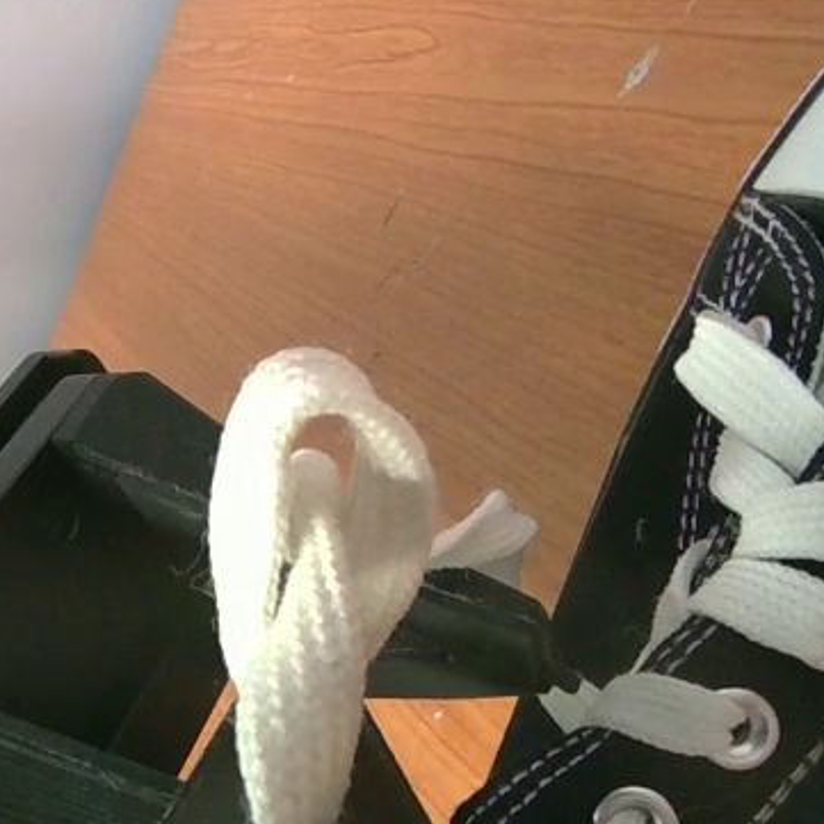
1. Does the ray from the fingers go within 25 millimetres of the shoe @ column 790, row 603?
No
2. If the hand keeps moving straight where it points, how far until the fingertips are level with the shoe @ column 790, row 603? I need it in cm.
1.8 centimetres along the approach axis.
